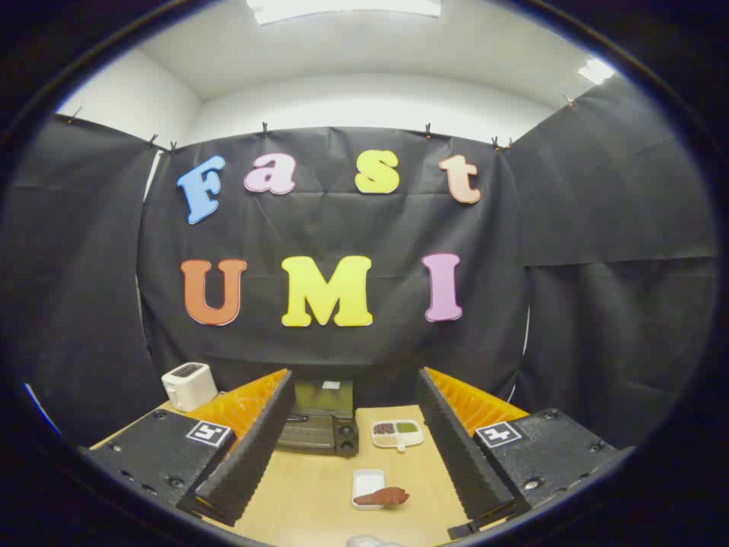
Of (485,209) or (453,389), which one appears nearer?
(453,389)

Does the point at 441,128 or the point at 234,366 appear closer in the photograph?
the point at 234,366

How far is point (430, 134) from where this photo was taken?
1.014 m

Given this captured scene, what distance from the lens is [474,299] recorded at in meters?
0.938

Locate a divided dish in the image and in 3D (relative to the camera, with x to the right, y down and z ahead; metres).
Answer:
[397,434], at (0.107, 0.574, 0.598)

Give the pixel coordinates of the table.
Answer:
(315, 502)

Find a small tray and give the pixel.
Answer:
(368, 482)

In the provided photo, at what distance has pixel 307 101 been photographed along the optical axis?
3.348 ft

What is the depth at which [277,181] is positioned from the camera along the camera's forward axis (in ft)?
3.116

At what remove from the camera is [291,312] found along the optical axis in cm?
91.3

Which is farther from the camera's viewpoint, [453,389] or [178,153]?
[178,153]

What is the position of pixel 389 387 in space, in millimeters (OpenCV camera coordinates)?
(103, 532, 897)

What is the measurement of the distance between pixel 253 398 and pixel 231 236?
990 millimetres

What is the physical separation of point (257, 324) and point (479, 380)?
99.2 centimetres

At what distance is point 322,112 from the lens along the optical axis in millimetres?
1014

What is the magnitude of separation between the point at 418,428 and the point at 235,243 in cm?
105.2

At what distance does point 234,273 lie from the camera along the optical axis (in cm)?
90.0

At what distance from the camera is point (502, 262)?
0.943m

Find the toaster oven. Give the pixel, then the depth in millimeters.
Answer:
(318,422), 467 millimeters

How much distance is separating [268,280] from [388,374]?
643mm

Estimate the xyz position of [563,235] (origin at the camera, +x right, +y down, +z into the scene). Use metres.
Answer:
(0.772, -0.171, 0.700)
